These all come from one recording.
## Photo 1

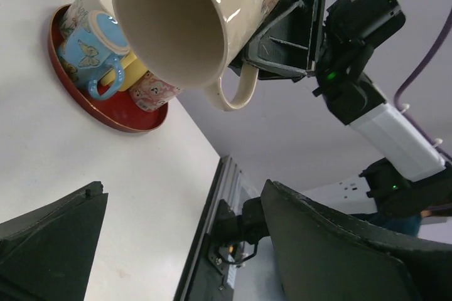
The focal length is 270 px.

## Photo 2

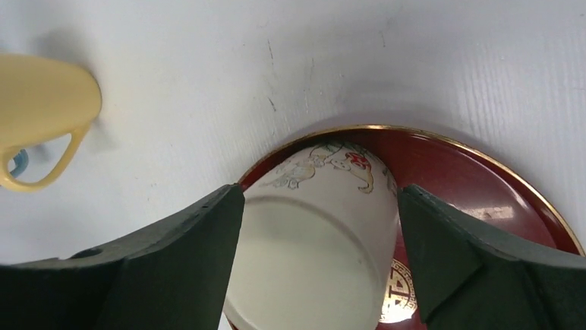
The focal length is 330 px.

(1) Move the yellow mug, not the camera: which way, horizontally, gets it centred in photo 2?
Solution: right
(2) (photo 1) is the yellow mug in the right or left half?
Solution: left
